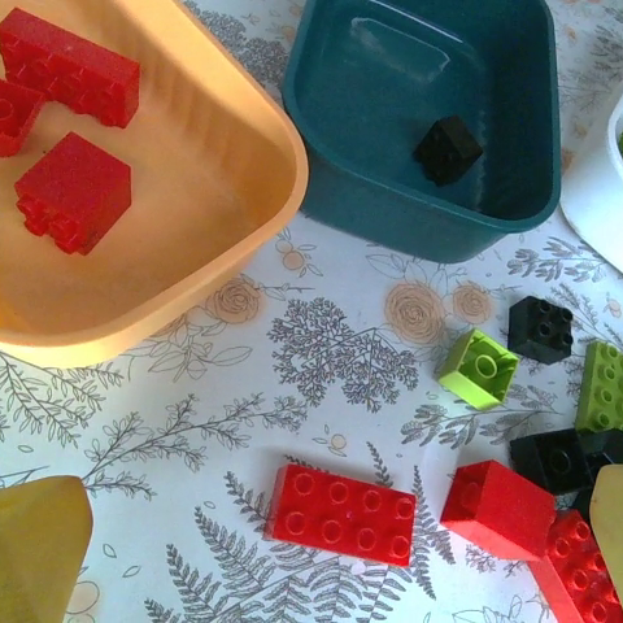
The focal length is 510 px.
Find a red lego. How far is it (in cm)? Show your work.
Position in the image: (323, 512)
Endpoints: (273, 499), (411, 530)
Span in pixels = √((411 − 273)² + (530 − 499)²) = 141 px
True span ≈ 6.4 cm
Distance from the camera = focal length × true span / span in pixels = 510 × 6.4 / 141 = 23.1 cm
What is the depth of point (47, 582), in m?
0.083
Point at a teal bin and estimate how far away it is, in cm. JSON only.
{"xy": [379, 68], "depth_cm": 37.0}
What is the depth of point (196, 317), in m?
0.255
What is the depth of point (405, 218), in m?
0.268
